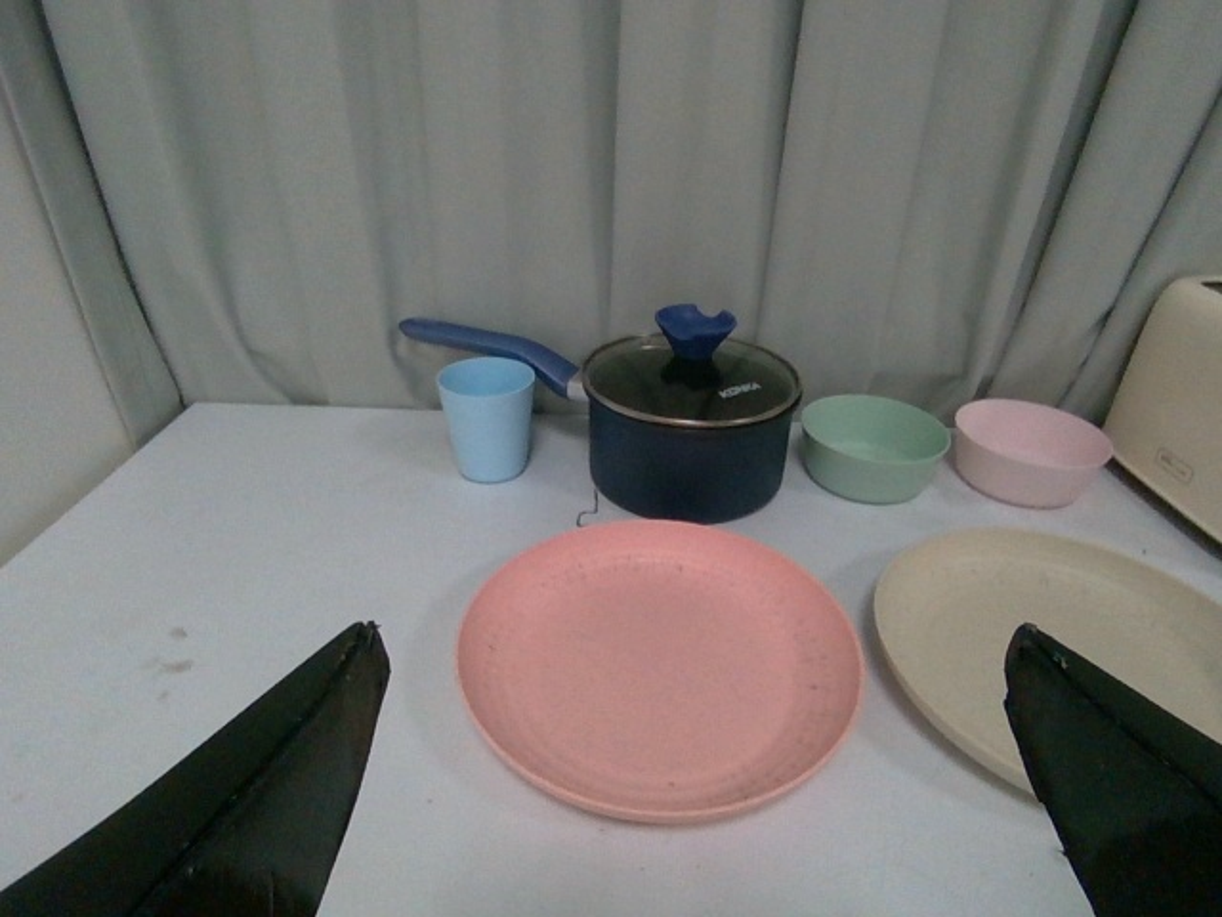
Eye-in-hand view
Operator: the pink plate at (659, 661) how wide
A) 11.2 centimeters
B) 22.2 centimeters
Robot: B
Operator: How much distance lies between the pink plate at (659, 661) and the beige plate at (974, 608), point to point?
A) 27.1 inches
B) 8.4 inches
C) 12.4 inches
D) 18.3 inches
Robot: B
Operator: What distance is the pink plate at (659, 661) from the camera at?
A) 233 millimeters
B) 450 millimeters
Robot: B
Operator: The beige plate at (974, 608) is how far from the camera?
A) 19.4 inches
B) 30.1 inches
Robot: A
